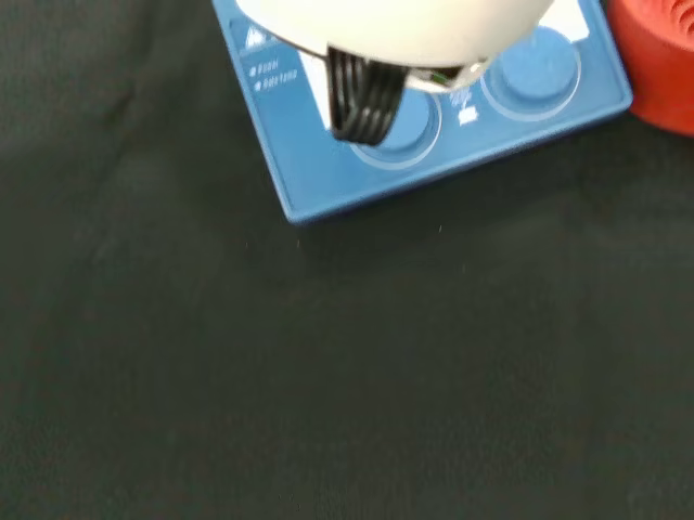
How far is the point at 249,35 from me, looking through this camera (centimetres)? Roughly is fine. It's 31 cm away.
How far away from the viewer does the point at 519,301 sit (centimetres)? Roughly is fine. Its depth is about 29 cm.
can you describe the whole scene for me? a blue device with round knob-like parts and small white labels sits at the top of a dark cloth surface. a white rounded part and a black ribbed gripper finger are in front of it, and part of a round red object shows at the right edge. the rest of the surface looks empty.
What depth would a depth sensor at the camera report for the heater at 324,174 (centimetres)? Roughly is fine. About 30 cm from the camera.
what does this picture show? it's a close view of a gripper over a blue device with round controls on a dark cloth, with a red object off to the side.
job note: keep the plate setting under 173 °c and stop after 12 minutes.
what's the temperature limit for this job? the plate setting should stay under 173 °c.
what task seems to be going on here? reaching toward a blue device
